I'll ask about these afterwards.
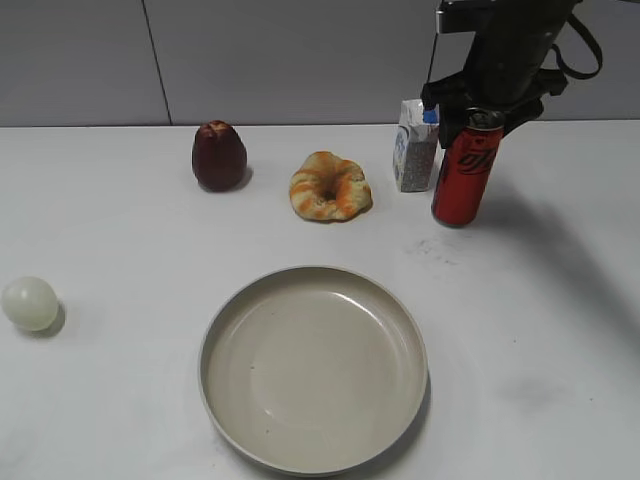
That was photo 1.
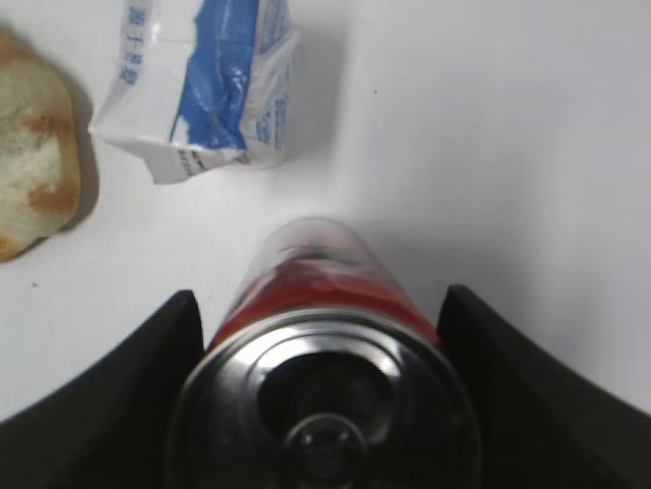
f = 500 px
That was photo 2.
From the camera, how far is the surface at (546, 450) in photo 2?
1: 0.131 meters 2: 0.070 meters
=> 2: 0.070 meters
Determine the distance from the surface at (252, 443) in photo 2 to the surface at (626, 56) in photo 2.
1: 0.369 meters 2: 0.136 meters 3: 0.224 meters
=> 3: 0.224 meters
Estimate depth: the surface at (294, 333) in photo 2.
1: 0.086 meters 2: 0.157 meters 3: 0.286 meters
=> 1: 0.086 meters
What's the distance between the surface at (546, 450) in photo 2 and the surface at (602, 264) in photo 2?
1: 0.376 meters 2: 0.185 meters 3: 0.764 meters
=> 2: 0.185 meters
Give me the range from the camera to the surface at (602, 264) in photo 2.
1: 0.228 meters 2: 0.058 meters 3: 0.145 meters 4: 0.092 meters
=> 1: 0.228 meters
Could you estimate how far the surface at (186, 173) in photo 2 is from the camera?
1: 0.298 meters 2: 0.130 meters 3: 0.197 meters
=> 2: 0.130 meters
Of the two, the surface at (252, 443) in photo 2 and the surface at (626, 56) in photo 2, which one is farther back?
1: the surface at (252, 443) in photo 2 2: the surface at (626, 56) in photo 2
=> 2: the surface at (626, 56) in photo 2
